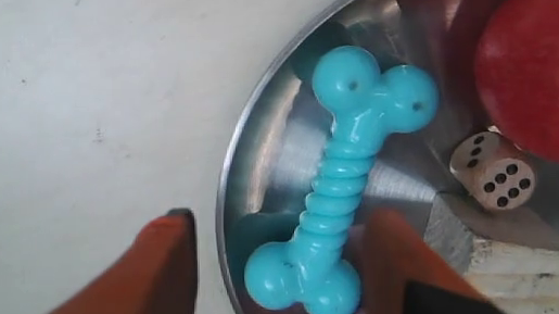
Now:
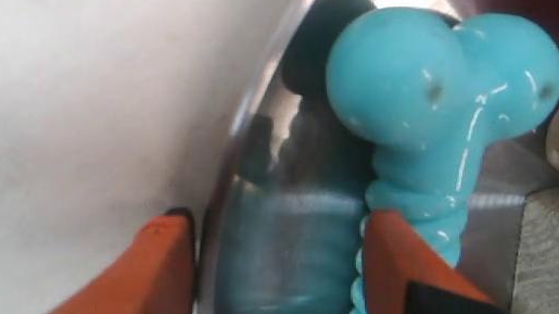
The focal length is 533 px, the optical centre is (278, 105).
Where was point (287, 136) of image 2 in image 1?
[291, 106]
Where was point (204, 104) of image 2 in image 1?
[258, 82]
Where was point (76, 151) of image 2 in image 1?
[196, 88]
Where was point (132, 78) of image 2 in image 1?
[228, 61]
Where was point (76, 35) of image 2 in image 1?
[210, 37]
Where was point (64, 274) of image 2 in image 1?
[176, 145]
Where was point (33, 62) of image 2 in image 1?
[190, 44]
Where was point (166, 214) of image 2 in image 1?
on the gripper
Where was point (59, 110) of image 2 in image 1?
[194, 67]
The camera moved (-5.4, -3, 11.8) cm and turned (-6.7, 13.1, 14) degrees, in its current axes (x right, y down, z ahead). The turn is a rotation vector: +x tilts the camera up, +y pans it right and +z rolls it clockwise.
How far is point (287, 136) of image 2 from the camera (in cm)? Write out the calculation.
In image 1: (291, 106)
Lens distortion: small
Without the rotation = (291, 106) rotated by (6.7, -13.1, -14) degrees = (160, 55)
Disparity in x = 160 − 287 = -127 px
Pixels from centre = 160 − 278 = -118 px
Depth = (focal length × move right − pixels from centre × move ahead) / disparity = (533 × (-5.4) − (-118) × 11.8) / (-127) = (-2878.2 − (-1392.4)) / (-127) = -1485.8 / (-127) = 11.7 cm
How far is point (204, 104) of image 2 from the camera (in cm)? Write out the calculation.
In image 1: (258, 82)
Lens distortion: small
Without the rotation = (258, 82) rotated by (6.7, -13.1, -14) degrees = (120, 38)
Disparity in x = 120 − 204 = -84 px
Pixels from centre = 120 − 278 = -158 px
Depth = (focal length × move right − pixels from centre × move ahead) / disparity = (533 × (-5.4) − (-158) × 11.8) / (-84) = (-2878.2 − (-1864.4)) / (-84) = -1013.8 / (-84) = 12.1 cm
